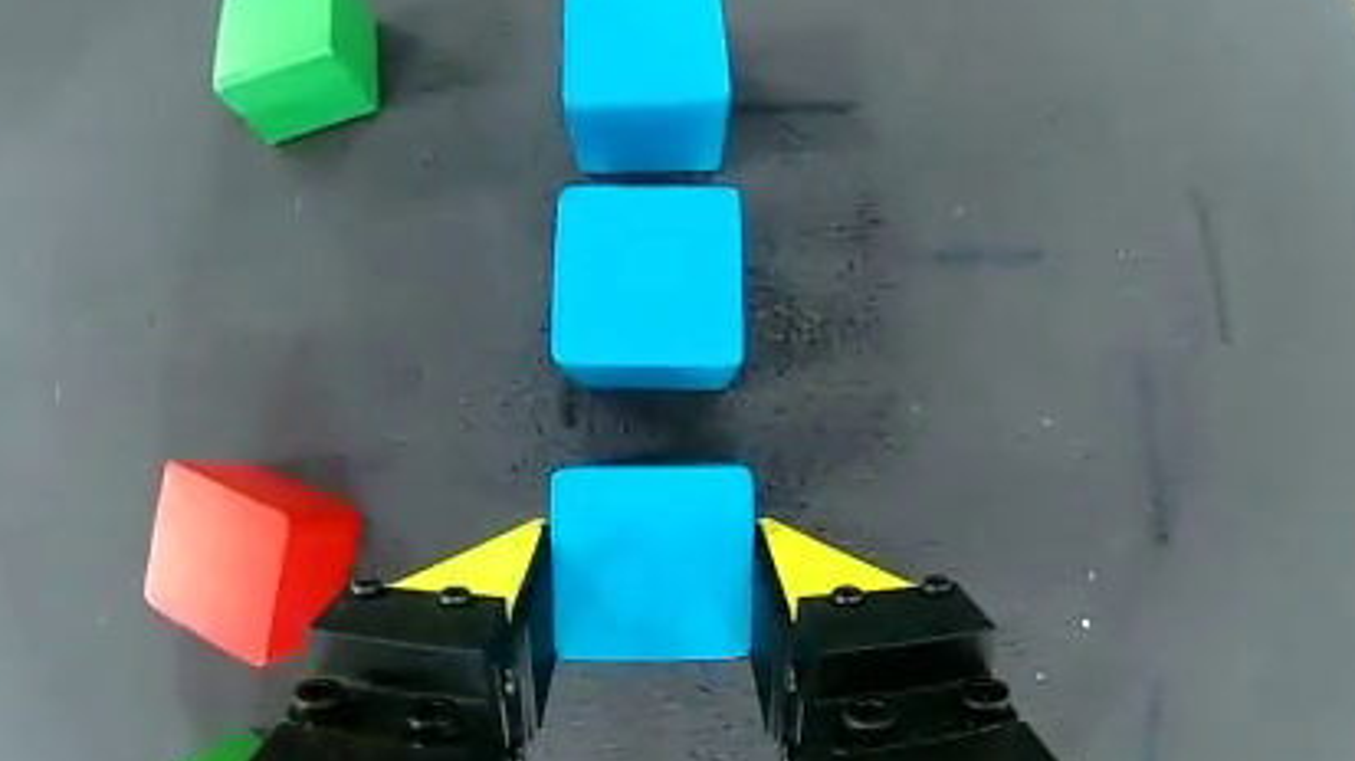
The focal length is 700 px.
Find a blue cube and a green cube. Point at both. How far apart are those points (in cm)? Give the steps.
Blue cube: at (644, 37), depth ≈ 11.9 cm
Green cube: at (296, 63), depth ≈ 12.2 cm
Difference in the image plane ≈ 7.2 cm
Depth difference = 12.2 - 11.9 = 0.3 cm
Total distance = √(difference in the image plane² + depth difference²) = √(7.2² + 0.3²) = 7.2 cm
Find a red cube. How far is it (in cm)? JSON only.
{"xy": [250, 549], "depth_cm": 9.3}
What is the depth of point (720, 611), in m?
0.088
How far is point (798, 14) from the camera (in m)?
0.153
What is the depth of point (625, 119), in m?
0.122
